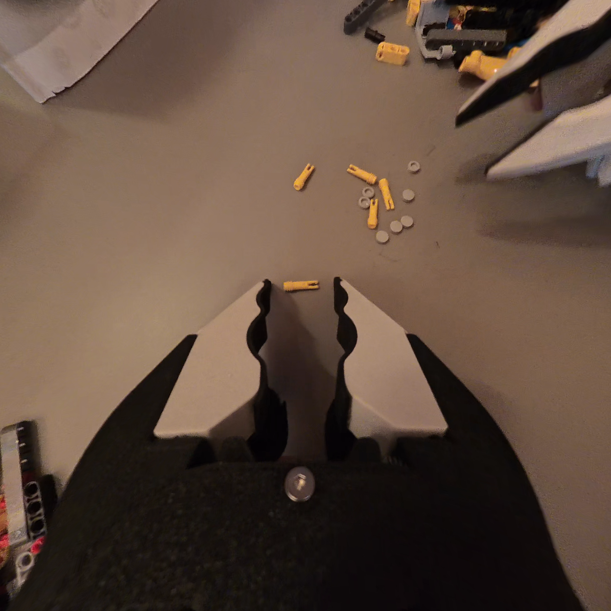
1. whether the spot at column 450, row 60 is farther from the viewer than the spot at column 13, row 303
yep
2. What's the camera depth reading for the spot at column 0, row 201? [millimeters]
163 mm
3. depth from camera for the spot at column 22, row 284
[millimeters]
152 mm
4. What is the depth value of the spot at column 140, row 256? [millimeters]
158 mm
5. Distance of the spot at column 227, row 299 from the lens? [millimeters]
154 mm
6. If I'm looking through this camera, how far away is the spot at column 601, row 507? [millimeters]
134 mm
